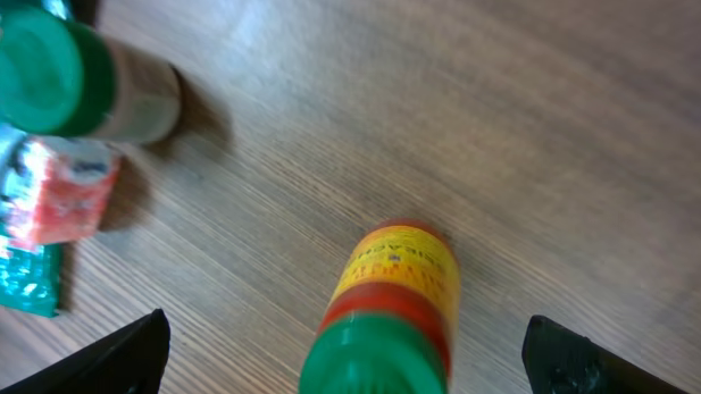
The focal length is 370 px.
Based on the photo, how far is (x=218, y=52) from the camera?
26.1 cm

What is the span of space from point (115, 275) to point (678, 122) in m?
0.40

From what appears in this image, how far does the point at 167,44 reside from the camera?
0.883ft

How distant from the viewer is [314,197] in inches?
9.99

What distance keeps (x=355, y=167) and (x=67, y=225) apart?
8.30 inches

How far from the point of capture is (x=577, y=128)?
21.6cm

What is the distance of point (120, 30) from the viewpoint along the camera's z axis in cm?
27.7

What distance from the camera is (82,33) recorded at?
0.646ft

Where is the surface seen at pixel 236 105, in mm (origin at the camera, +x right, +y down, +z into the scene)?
(-81, -65, 261)

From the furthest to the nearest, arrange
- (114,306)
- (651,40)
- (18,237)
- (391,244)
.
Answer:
(114,306)
(18,237)
(651,40)
(391,244)

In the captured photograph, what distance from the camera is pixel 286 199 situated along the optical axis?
10.17 inches

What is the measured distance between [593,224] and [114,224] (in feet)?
1.12

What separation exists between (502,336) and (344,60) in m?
0.21

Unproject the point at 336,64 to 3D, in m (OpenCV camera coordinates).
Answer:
(-0.009, -0.088, 0.244)

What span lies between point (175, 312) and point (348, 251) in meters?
0.15

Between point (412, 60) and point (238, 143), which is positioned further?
point (238, 143)

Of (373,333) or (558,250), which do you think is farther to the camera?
(558,250)

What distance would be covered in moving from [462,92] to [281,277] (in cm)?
17.5

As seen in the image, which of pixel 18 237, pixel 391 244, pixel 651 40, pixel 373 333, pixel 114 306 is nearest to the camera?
pixel 373 333

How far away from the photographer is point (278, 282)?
0.26 m

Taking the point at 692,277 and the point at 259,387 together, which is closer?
the point at 692,277

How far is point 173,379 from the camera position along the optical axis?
0.955ft

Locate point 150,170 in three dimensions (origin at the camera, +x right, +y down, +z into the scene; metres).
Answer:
(-0.154, -0.020, 0.280)
